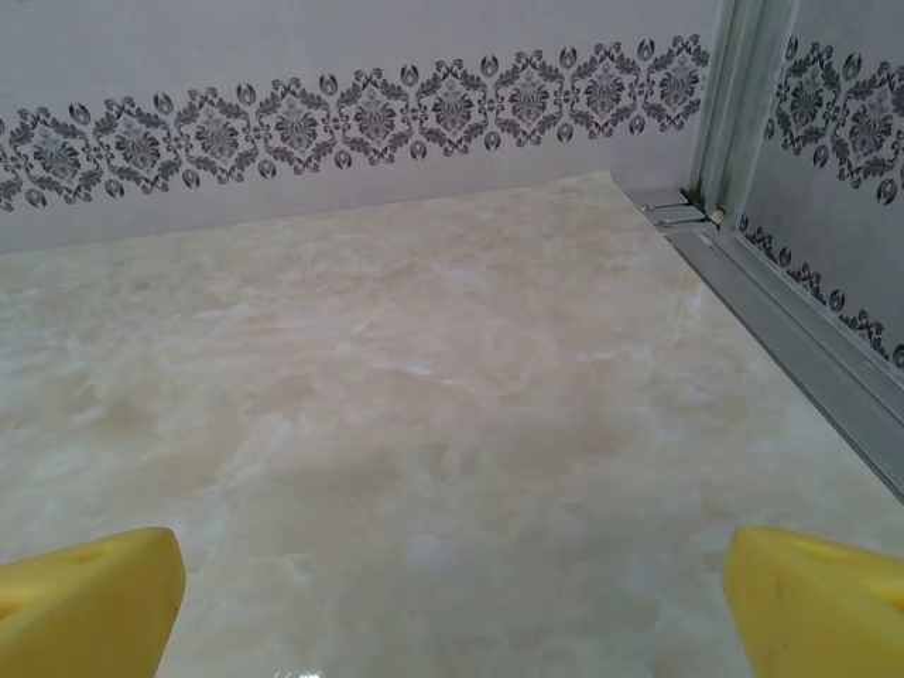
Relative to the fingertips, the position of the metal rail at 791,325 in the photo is higher.
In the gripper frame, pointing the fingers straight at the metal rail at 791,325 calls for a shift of 19.6cm to the right and 5.6cm down.
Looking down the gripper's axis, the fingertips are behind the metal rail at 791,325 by 22.1cm.
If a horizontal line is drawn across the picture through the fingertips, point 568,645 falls below it.
